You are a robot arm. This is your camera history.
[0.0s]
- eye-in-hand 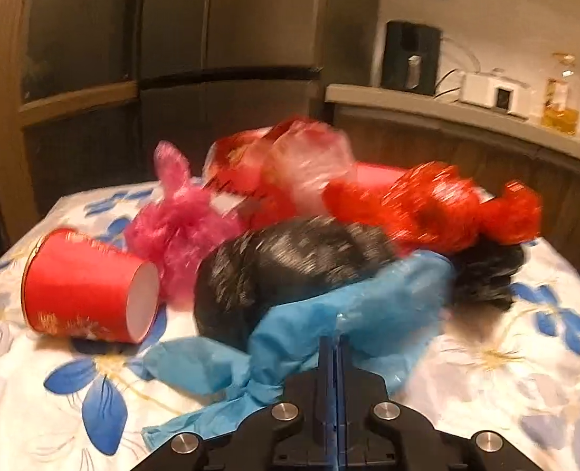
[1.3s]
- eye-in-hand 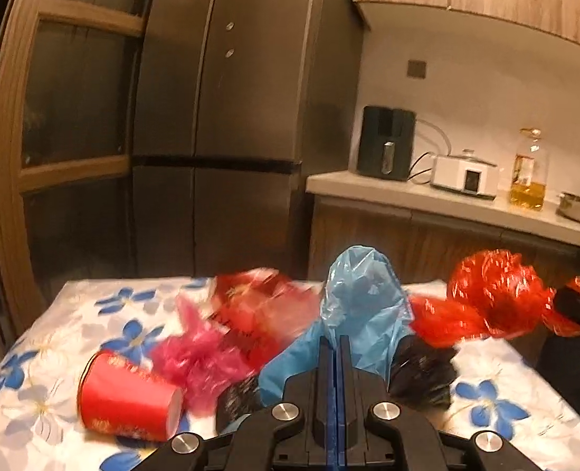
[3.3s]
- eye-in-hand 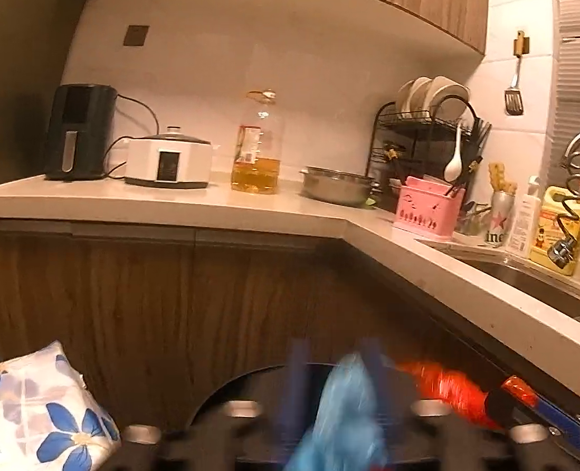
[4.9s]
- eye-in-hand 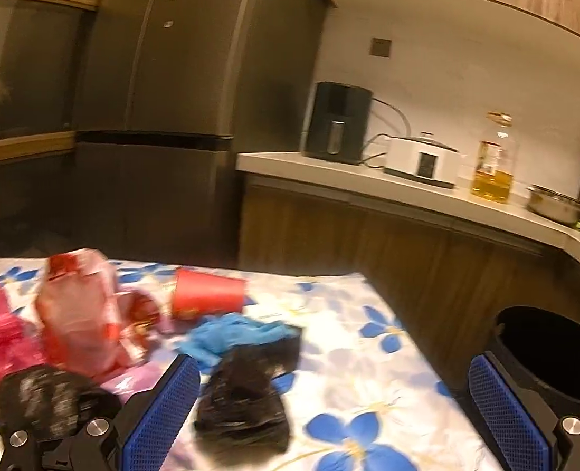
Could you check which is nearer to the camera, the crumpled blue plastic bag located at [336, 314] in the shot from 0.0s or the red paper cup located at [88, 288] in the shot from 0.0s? The crumpled blue plastic bag is the nearer one.
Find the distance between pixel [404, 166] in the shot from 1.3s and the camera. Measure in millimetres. The camera is 1226 mm from pixel [404, 166] in the shot from 1.3s.
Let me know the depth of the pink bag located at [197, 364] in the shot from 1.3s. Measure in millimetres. Approximately 267 mm.
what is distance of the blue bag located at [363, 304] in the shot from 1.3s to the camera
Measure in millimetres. Around 129 mm.
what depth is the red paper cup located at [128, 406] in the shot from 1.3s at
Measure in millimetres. The camera is 211 mm from the red paper cup located at [128, 406] in the shot from 1.3s.
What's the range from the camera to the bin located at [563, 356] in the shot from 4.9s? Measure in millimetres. Maybe 334 mm.
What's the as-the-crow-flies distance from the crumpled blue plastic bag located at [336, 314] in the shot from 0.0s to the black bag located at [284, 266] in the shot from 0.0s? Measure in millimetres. ~37 mm
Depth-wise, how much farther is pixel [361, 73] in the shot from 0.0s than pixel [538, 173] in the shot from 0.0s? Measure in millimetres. It's 443 mm farther away.
